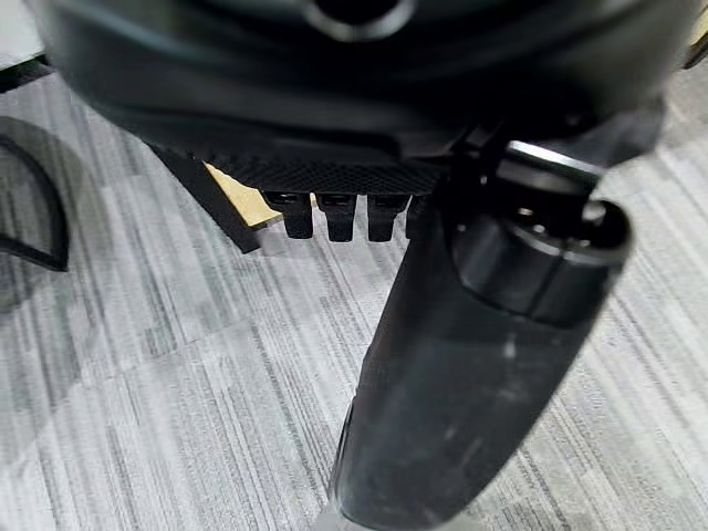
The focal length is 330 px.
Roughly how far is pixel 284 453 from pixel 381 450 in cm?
56.5

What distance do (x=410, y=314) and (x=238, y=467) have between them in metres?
0.623

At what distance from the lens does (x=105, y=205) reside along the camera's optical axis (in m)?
0.696

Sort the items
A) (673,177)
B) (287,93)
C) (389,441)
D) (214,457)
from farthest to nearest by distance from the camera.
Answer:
(673,177) → (214,457) → (389,441) → (287,93)

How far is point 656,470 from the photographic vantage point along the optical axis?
56.5 cm

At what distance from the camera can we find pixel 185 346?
61.5cm

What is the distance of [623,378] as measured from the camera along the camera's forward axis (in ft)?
1.998

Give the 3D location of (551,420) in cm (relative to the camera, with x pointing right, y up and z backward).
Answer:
(31.5, -24.5, -58.8)

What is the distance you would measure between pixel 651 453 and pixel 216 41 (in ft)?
2.621

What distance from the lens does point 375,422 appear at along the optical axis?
78 millimetres

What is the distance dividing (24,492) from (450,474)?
81.5 centimetres

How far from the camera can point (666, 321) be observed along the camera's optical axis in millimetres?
640

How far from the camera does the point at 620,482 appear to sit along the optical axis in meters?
0.560

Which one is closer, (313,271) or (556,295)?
(556,295)

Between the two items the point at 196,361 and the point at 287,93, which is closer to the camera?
the point at 287,93

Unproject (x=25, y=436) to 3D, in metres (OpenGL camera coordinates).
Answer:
(-0.591, -0.269, -0.569)

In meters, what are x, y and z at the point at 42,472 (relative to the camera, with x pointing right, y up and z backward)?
(-0.548, -0.323, -0.554)

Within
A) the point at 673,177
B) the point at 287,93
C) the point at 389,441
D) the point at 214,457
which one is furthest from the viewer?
the point at 673,177

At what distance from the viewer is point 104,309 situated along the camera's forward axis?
2.080 ft

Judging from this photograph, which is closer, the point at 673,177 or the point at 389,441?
the point at 389,441

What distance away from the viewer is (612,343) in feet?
2.056

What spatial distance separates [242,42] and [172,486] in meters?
0.699

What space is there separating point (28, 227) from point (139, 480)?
1.818 ft
